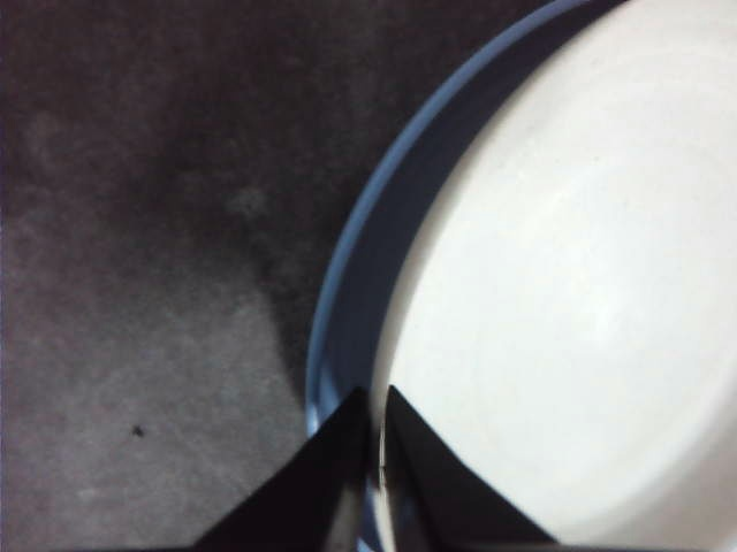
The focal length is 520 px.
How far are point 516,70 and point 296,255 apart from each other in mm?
77

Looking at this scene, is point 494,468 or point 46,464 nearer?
point 46,464

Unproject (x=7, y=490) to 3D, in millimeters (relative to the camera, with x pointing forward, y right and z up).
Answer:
(133, -94, -55)

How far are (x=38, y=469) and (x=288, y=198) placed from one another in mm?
95

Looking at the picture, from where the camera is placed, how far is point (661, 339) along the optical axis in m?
0.18

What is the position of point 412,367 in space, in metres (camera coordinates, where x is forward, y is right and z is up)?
(0.130, 0.009, -0.023)

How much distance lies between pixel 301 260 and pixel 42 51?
0.07 m

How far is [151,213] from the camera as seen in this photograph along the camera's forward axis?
125mm

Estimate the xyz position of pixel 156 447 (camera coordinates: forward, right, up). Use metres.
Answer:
(0.145, -0.061, -0.048)

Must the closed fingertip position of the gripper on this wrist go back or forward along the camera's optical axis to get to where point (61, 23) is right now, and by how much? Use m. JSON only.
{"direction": "back", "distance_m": 0.017}

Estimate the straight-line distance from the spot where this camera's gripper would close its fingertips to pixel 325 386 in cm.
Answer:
3.4

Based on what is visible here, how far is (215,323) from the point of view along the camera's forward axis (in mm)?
140

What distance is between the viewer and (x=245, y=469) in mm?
159

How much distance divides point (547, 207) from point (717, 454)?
144 millimetres

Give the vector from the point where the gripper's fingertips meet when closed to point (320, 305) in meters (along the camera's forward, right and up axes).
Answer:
(0.026, -0.017, 0.021)

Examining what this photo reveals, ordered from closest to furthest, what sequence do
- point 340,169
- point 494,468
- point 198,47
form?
point 198,47, point 340,169, point 494,468

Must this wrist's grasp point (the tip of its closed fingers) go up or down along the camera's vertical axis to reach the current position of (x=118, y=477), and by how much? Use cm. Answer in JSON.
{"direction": "down", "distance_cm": 2.6}

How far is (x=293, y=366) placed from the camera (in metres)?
0.15

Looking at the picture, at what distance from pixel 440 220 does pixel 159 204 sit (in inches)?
2.63

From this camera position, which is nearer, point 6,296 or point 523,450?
point 6,296

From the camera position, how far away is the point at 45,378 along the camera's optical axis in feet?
0.42

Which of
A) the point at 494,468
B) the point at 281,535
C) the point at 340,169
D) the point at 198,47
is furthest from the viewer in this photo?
the point at 494,468

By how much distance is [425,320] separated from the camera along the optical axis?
5.04 inches

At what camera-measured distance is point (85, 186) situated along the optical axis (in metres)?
0.12

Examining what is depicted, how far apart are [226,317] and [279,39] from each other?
0.233 ft

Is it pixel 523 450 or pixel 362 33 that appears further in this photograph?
pixel 523 450

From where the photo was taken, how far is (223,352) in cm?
14.3
